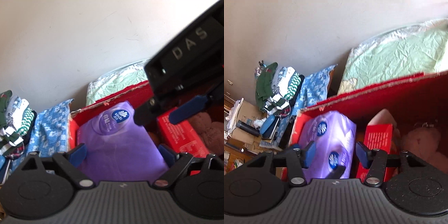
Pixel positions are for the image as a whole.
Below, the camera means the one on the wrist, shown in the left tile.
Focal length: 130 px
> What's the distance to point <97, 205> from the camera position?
~4 centimeters
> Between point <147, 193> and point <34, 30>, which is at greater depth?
point <34, 30>
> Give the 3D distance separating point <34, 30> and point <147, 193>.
~66 centimeters
